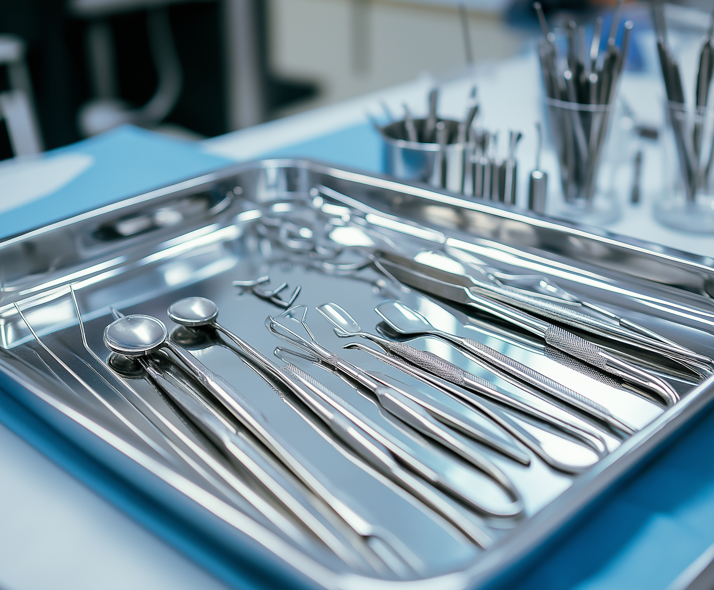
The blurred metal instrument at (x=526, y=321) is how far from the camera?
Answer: Roughly 448 millimetres.
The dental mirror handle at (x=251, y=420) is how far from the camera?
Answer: Roughly 388 millimetres.
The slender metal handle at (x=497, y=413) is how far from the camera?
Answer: Roughly 397 millimetres.
